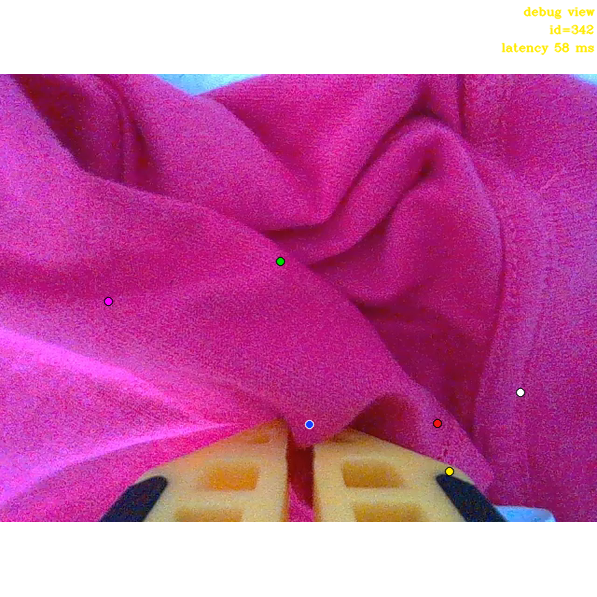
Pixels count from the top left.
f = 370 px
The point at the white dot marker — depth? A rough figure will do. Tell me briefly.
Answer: 3 in, roughly.
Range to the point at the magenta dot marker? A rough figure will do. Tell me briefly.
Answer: Around 3 in.
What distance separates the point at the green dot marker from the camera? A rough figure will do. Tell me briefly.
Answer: Roughly 3 in.
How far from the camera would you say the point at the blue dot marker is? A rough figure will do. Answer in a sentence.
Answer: It's about 3 in away.
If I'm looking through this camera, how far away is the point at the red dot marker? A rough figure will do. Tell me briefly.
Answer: Roughly 3 in.
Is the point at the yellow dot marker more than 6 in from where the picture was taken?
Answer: No.
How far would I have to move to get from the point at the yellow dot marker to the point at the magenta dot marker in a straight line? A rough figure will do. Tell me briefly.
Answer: About 3 in apart.
